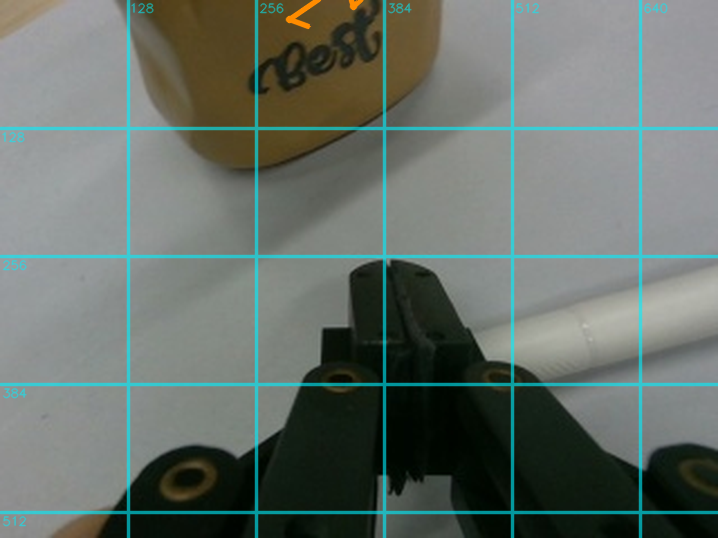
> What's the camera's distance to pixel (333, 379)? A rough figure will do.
7cm
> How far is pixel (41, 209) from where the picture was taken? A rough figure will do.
15cm
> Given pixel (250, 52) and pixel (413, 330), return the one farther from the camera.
pixel (250, 52)
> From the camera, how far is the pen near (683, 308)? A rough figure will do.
9cm
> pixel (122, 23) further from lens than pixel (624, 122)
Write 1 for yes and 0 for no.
1
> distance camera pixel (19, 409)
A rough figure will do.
12cm
